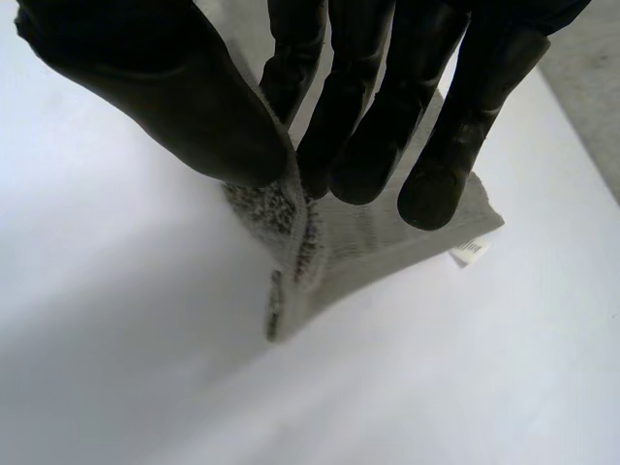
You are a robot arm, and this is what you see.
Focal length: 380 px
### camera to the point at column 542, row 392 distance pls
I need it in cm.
36.5 centimetres from the camera.

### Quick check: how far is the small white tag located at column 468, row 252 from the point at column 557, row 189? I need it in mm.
239 millimetres

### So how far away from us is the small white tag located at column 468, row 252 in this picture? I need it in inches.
Close to 15.0 inches.

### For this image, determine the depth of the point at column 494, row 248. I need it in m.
It's roughly 0.401 metres from the lens.

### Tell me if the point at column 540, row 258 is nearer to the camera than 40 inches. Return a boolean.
True

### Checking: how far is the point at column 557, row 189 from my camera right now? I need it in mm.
It's 516 millimetres away.

